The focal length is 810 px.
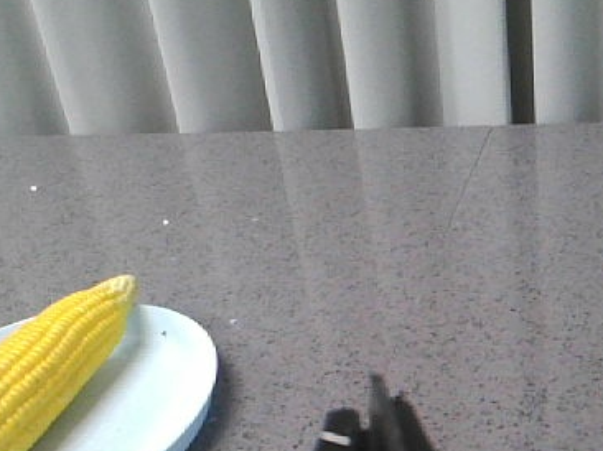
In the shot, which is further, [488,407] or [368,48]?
[368,48]

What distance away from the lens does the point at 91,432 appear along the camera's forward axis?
16.77 inches

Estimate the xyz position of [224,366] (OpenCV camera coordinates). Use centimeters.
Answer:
(-4.3, 8.0, 46.2)

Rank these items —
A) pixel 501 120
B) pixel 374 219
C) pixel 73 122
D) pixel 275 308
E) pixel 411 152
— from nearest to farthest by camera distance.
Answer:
pixel 275 308, pixel 374 219, pixel 411 152, pixel 501 120, pixel 73 122

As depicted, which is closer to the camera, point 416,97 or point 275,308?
point 275,308

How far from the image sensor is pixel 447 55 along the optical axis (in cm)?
76.2

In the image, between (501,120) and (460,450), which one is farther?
(501,120)

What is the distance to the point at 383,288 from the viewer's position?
1.677 ft

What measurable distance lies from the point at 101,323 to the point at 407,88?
17.74 inches

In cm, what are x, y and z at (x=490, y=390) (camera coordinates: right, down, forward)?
(9.5, 8.3, 40.1)

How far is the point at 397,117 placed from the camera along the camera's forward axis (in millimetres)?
813

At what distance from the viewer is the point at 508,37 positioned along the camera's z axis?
0.739 m

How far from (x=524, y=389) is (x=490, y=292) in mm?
97

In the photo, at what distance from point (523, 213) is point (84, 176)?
0.421 meters

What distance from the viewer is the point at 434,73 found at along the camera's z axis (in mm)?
785

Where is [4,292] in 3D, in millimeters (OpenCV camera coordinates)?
(-210, 48, 596)

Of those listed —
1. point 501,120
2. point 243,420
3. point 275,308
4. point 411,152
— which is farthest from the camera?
point 501,120

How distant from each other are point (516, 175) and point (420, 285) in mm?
177

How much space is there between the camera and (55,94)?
931 mm

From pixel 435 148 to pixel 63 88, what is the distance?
42.6 cm

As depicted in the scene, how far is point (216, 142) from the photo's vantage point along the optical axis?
0.820 m

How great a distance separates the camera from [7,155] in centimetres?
87.7

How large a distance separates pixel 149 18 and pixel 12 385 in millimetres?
538
